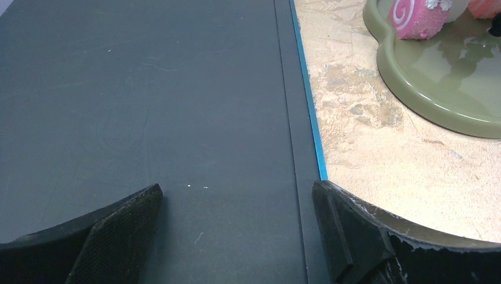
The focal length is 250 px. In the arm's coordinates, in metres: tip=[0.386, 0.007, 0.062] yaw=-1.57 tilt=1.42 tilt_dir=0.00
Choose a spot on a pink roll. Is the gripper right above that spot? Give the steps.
Pink roll: pixel (418, 16)
Going straight down, the gripper lands at: (241, 192)
Error right in the picture ≈ 0.179 m
Error up in the picture ≈ 0.193 m
Picture right, in the arm's axes = (cos(yaw), sin(yaw)) = (cos(-1.57), sin(-1.57)) = (0.001, -1.000)
Picture up, in the arm's axes = (-sin(yaw), cos(yaw)) = (1.000, 0.001)
Move = error right * picture right + error up * picture up = 0.179 * (0.001, -1.000) + 0.193 * (1.000, 0.001) = (0.193, -0.179) m
Goal = tip + move = (0.386, 0.007) + (0.193, -0.179) = (0.579, -0.172) m
Distance to move = sqrt(0.193^2 + (-0.179)^2) = 0.263 m
Lined up (within 0.02 m)? 0.263 >= 0.02, so no
